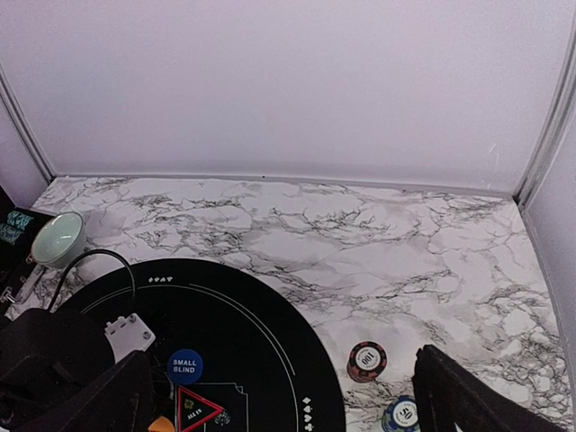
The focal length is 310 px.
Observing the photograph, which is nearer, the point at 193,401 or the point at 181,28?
the point at 193,401

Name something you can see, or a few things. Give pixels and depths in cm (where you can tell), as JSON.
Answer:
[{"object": "small teal bowl", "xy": [58, 237], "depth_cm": 48.3}, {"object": "cable", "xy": [106, 252]}, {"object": "chips", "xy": [365, 360], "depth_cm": 29.1}]

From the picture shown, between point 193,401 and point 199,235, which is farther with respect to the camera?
point 199,235

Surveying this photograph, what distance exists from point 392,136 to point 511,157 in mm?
247

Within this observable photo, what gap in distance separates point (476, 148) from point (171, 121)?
1.906 feet

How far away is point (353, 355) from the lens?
0.298 metres

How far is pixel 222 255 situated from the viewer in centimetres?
47.3

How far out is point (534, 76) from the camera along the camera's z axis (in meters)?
0.355

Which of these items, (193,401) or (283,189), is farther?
(283,189)

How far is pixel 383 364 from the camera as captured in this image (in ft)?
0.938

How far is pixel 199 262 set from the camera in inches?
18.22

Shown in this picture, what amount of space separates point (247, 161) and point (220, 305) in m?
0.304

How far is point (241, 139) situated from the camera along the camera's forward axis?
0.571 m

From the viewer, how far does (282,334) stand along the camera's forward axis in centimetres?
37.0

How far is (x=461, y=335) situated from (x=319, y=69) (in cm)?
43.4

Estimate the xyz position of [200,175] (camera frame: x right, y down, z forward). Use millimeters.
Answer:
(-168, -81, 631)

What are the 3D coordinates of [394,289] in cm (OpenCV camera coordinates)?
(15.7, 10.4, 39.9)

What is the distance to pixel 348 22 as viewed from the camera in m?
0.385
